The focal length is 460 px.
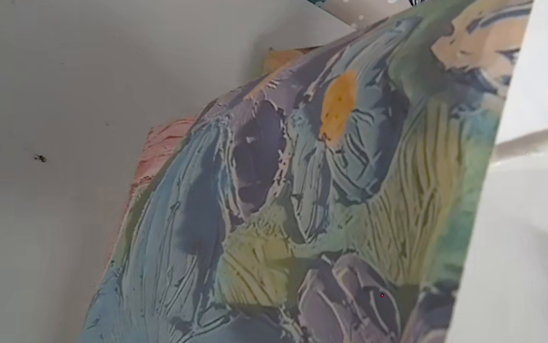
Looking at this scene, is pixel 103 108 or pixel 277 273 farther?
pixel 103 108

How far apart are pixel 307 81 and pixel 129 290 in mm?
106

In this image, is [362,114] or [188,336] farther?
[188,336]

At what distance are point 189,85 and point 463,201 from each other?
0.37 meters

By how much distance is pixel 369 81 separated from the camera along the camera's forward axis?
12.0 cm

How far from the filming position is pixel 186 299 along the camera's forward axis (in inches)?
6.35

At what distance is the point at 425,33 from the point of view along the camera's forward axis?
0.11 metres

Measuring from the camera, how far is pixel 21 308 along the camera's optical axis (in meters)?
0.31

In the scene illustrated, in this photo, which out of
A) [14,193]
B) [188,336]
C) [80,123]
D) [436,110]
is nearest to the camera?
[436,110]

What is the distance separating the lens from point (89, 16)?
1.323 ft

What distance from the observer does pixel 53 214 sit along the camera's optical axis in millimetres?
337

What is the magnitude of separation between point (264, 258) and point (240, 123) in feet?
0.16

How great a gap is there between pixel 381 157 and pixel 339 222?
0.02m

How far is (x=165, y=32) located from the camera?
0.44m

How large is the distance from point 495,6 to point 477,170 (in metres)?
0.04

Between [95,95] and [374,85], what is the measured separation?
0.30 m

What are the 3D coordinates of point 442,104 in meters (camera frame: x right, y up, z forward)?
(0.037, 0.014, 0.096)

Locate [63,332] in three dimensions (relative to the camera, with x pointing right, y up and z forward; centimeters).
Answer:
(-11.9, -9.0, 31.3)

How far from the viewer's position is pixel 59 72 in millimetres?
374

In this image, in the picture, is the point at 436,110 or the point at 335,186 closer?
the point at 436,110

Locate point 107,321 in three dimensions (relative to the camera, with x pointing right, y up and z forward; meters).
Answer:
(-0.063, -0.056, 0.206)

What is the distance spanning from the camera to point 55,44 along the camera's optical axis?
1.248ft

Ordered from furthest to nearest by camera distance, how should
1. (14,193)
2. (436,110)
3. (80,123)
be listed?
(80,123) > (14,193) > (436,110)
